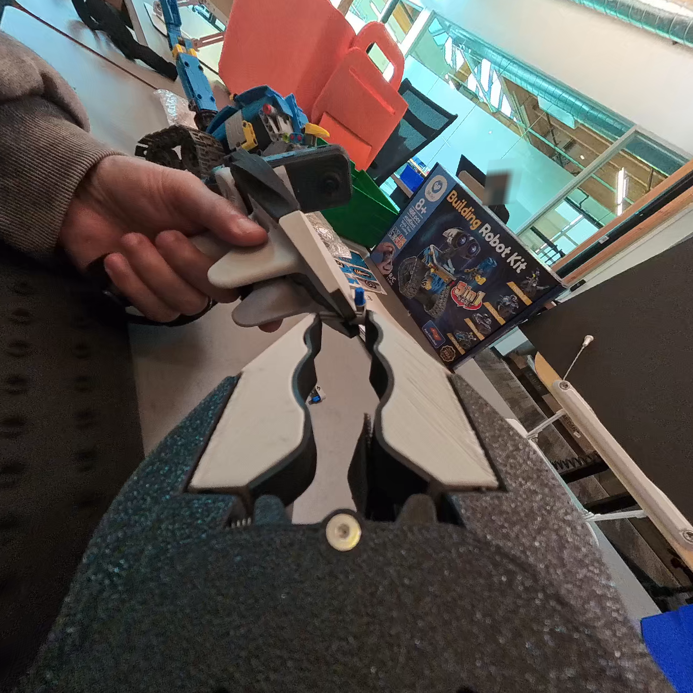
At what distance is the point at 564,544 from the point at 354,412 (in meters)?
0.26

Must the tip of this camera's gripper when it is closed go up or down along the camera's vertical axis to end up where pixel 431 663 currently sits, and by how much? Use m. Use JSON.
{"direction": "down", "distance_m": 0.057}

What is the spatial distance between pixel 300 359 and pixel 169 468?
48mm

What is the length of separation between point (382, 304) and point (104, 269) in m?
0.43

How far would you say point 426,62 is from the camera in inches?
186.26

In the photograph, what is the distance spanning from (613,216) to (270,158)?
490.7 cm

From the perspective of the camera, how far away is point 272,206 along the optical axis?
15.6 cm

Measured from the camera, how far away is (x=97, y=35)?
488 millimetres

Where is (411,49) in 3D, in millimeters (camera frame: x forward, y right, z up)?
(4774, 1070, 4869)

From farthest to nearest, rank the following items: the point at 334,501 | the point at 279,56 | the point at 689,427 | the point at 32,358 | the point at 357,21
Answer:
the point at 357,21, the point at 279,56, the point at 689,427, the point at 334,501, the point at 32,358

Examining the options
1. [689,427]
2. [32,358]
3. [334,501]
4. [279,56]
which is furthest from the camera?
[279,56]

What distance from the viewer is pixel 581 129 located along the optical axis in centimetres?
351.6

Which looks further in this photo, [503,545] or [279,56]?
[279,56]

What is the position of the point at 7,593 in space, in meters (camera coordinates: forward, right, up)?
(0.102, -0.119, -0.087)

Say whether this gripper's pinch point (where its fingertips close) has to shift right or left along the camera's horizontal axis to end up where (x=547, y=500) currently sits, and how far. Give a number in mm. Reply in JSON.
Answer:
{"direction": "right", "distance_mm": 42}

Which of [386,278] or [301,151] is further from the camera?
[386,278]

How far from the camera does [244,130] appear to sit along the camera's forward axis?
303 mm

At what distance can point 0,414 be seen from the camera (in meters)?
0.13

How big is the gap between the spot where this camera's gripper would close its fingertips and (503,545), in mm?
116

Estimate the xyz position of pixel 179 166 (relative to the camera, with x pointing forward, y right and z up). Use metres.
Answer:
(0.321, -0.184, 0.198)

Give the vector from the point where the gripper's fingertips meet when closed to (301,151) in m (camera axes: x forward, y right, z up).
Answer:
(0.079, -0.035, 0.140)

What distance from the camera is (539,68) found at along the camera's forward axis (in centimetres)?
347.6

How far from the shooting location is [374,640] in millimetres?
40

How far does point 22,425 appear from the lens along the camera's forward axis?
131mm

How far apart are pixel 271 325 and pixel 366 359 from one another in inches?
8.36

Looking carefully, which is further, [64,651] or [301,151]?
[301,151]

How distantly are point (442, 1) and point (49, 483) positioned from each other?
269.29 inches
